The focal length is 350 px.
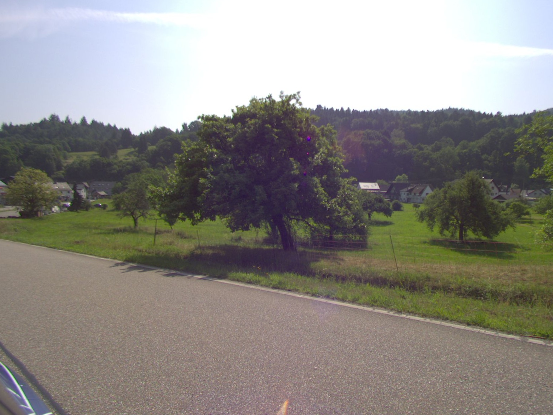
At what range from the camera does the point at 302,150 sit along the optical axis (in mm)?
12314

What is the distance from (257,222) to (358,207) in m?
5.53

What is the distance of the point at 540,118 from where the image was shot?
61.8 ft

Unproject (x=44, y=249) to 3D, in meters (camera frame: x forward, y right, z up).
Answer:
(15.73, -9.89, -1.75)

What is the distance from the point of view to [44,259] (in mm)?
12070

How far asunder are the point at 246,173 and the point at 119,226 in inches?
2651

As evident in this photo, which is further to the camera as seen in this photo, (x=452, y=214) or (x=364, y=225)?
(x=452, y=214)

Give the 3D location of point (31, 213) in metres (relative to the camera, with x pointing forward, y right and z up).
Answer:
(80.41, -53.17, -1.34)

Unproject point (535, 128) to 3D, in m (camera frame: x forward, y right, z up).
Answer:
(19.61, 14.98, 4.45)

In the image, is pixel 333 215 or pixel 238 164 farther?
pixel 238 164

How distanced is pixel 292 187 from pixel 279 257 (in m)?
2.06

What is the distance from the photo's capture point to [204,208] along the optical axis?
10984mm

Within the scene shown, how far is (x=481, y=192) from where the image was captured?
44.3 metres

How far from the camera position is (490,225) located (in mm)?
44119

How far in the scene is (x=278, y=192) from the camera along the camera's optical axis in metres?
10.7

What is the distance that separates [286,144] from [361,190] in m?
3.47

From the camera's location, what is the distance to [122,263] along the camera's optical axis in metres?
10.7

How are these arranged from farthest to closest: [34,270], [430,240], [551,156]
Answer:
[430,240] → [551,156] → [34,270]

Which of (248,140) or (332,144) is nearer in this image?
(248,140)

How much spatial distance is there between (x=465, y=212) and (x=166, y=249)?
42.8 m

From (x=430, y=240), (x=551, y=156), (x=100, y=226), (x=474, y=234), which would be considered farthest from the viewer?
(x=100, y=226)

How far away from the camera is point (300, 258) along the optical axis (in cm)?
1008

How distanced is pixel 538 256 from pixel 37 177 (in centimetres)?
9268
